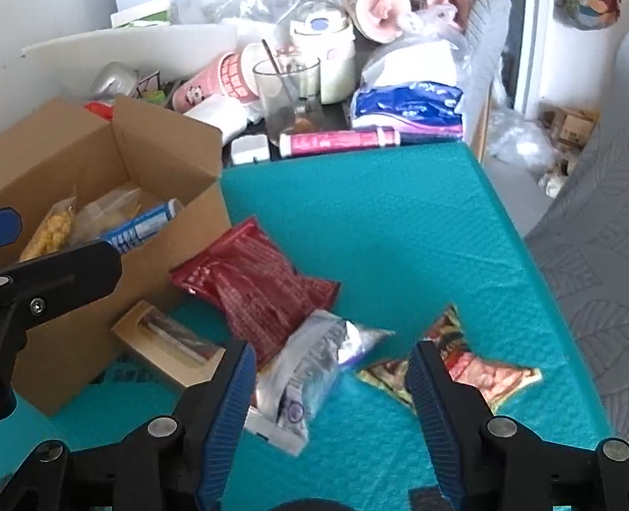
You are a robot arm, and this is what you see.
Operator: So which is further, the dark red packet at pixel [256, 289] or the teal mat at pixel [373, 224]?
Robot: The teal mat
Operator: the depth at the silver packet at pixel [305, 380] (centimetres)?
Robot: 21.4 centimetres
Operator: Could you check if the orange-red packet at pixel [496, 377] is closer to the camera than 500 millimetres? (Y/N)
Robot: Y
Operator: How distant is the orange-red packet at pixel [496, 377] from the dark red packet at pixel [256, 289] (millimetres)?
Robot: 180 millimetres
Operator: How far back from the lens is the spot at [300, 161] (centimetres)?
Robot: 45.4 centimetres
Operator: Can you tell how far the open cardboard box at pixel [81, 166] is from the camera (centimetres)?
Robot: 41.6 centimetres
